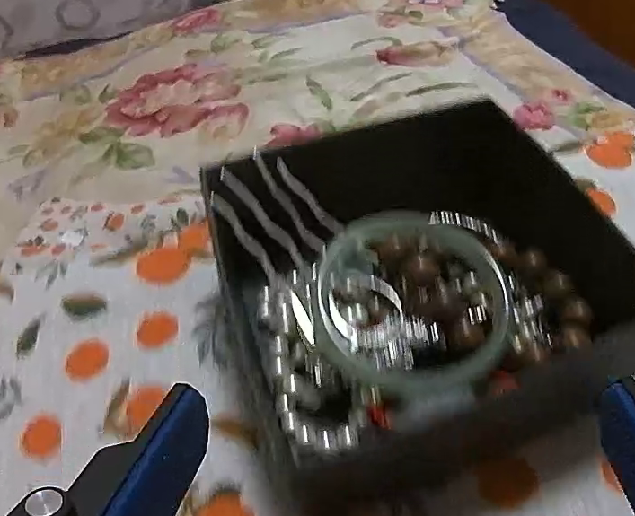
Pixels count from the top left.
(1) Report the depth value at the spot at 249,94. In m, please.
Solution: The depth is 0.936m.
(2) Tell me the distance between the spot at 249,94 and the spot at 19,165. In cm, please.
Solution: Just about 43.8cm.
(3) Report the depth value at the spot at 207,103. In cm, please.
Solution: 93.3cm from the camera.
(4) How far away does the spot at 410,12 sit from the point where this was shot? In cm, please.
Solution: The depth is 114.4cm.
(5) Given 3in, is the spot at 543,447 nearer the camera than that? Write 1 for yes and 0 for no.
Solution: 0
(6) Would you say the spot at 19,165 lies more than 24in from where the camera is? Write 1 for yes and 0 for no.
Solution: 1
